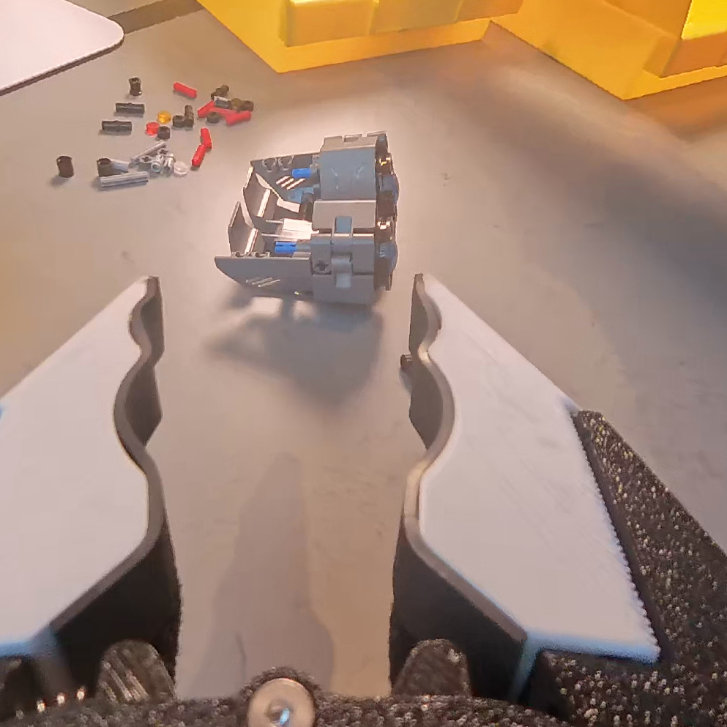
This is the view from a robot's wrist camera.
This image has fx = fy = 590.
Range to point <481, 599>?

Around 6.9 centimetres.

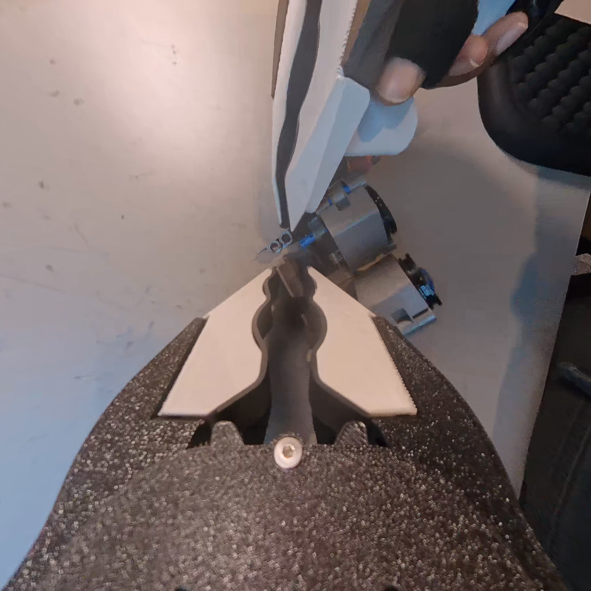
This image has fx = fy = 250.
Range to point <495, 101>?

Around 19.0 centimetres.

